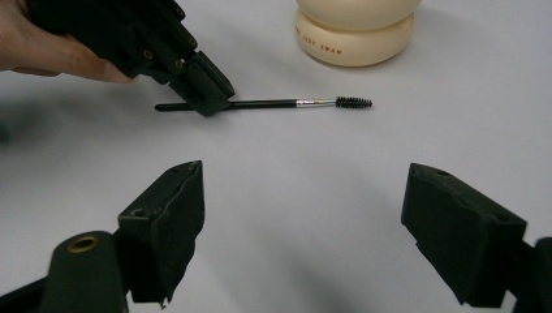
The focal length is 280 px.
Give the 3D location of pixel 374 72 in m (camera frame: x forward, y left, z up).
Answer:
(0.233, -0.082, 0.069)

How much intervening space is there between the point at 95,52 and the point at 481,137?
0.840 ft

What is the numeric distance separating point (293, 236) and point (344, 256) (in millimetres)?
29

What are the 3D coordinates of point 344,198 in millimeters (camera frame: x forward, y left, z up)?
(171, -42, -26)

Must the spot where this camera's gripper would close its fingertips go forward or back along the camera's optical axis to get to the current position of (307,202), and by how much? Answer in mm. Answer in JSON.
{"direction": "forward", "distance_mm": 60}

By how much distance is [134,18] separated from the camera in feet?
0.548

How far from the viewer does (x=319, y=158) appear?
19.0 cm

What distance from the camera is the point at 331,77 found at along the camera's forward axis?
0.234 meters

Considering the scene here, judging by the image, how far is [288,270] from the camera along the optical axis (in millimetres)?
151

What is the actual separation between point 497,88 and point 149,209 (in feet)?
0.837

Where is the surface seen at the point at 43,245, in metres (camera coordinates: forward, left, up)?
(0.175, 0.144, -0.056)

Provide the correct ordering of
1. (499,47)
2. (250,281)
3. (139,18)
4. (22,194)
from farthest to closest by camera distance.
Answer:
(499,47)
(22,194)
(139,18)
(250,281)

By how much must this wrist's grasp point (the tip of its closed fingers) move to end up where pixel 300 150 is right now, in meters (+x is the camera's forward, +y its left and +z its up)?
(0.083, -0.008, 0.010)

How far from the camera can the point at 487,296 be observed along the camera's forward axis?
0.068 metres

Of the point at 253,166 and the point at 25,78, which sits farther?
the point at 25,78

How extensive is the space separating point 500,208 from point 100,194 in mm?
214

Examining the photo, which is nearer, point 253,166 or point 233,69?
point 253,166

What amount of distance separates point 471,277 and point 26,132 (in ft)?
1.024

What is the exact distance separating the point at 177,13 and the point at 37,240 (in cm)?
17.6

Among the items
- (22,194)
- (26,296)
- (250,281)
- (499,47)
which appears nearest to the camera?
(26,296)

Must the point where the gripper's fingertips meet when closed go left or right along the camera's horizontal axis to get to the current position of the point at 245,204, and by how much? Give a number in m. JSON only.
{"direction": "left", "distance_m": 0.028}

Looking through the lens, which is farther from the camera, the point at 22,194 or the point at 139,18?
the point at 22,194

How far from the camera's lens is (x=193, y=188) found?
0.279 feet

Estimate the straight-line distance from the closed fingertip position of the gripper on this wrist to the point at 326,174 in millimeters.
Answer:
74

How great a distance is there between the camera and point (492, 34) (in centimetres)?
25.0

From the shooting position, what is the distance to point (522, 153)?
18.0 centimetres

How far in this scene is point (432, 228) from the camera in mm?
83
